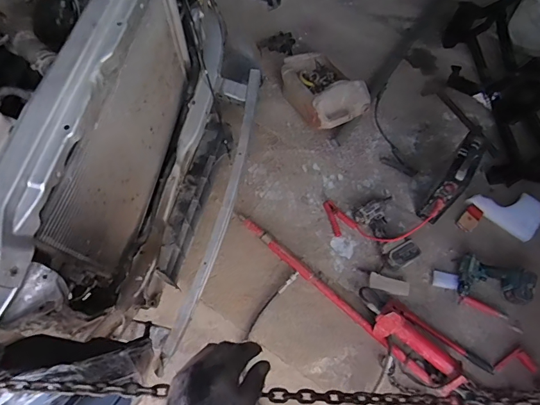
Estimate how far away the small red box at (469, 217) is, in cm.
153.6
